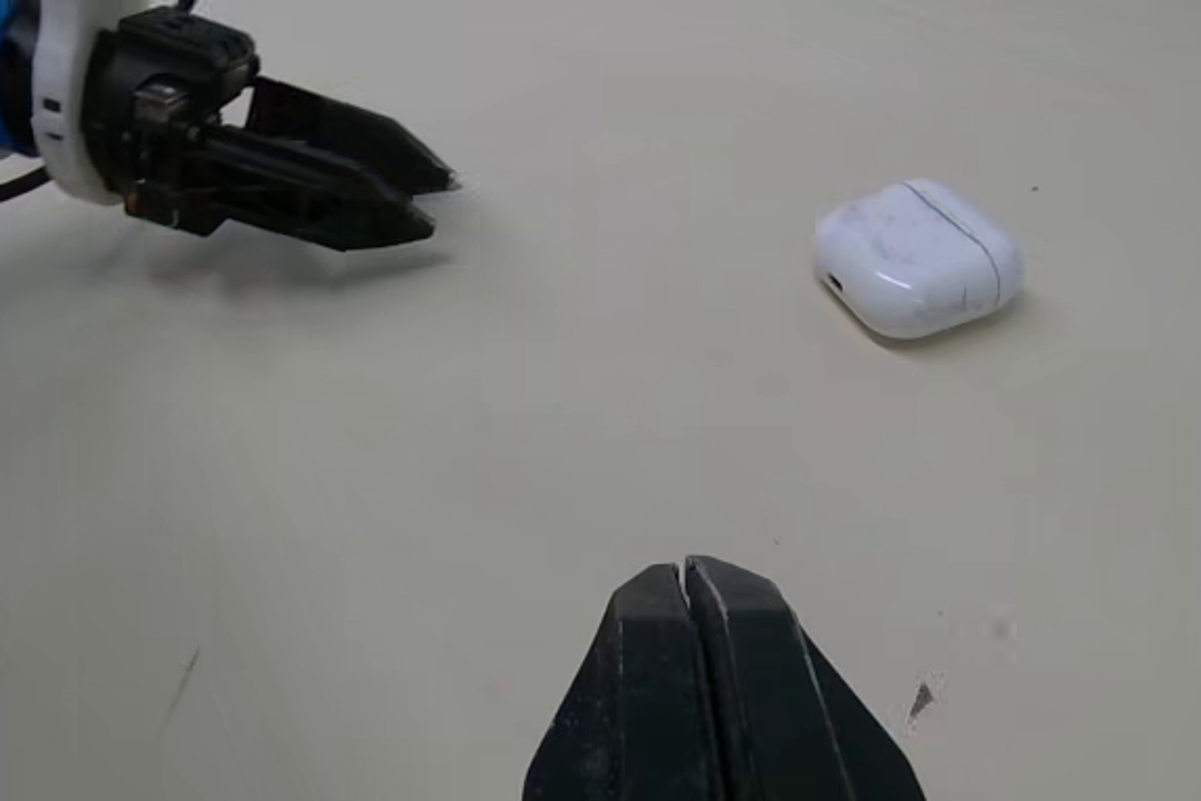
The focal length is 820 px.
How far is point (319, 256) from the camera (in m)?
0.29
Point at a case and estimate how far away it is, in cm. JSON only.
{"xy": [919, 256], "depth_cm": 22.6}
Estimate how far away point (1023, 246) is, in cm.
25.1
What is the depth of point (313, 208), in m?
0.27
